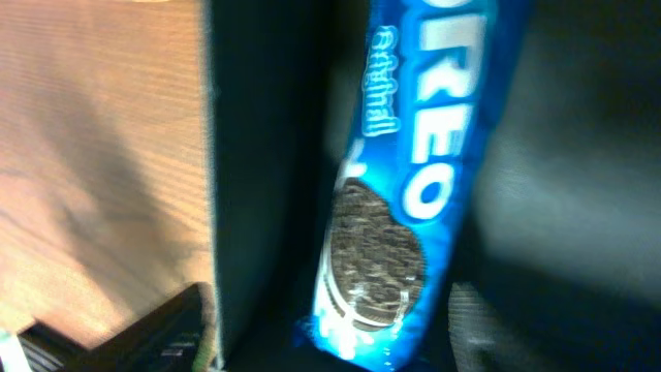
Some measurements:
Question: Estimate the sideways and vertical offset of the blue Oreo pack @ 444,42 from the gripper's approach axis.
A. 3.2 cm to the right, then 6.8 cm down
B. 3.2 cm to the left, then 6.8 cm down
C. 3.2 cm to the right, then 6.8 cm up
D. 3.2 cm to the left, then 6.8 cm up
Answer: C

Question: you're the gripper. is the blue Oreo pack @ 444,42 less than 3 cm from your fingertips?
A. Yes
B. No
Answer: B

